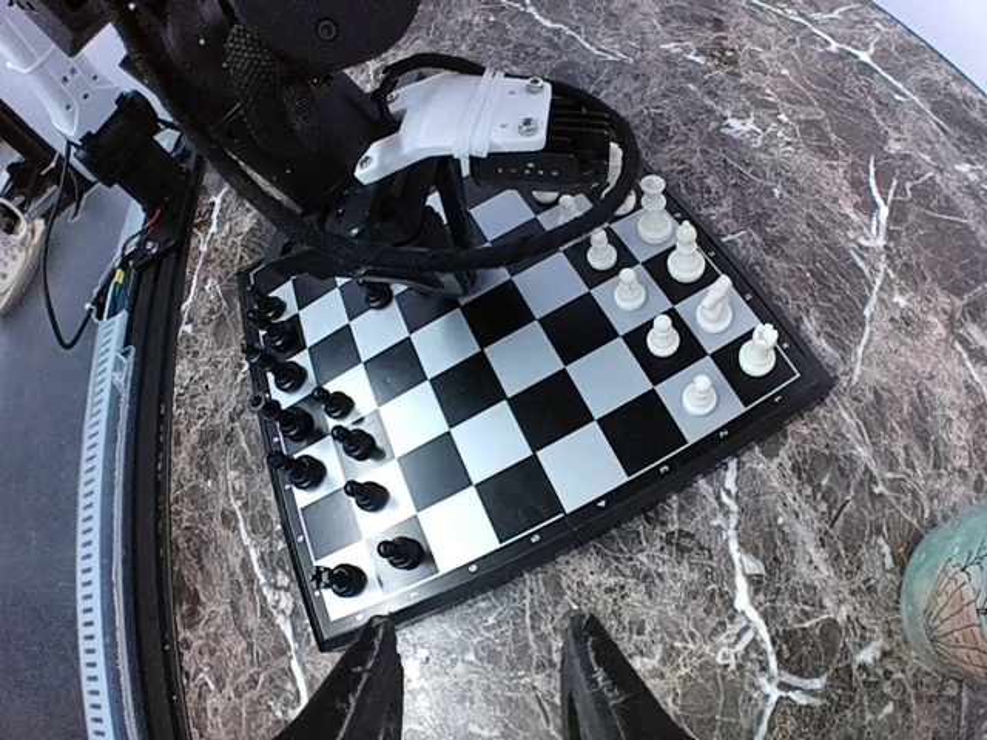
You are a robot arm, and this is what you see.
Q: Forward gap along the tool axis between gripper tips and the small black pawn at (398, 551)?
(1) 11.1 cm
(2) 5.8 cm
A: (1) 11.1 cm
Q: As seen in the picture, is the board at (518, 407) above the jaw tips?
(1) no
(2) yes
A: (2) yes
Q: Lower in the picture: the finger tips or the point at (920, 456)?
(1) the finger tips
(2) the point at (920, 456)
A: (1) the finger tips
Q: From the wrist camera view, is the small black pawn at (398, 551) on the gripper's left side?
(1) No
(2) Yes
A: (2) Yes
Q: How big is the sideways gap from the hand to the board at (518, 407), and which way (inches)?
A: 0.7 in right
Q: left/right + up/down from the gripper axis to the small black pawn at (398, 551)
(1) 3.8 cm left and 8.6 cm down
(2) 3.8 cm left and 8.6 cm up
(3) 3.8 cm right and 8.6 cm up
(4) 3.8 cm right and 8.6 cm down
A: (1) 3.8 cm left and 8.6 cm down
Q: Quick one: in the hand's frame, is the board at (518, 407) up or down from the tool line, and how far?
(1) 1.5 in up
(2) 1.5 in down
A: (2) 1.5 in down
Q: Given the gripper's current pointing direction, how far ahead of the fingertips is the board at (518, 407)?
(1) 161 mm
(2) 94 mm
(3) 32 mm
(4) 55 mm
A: (1) 161 mm
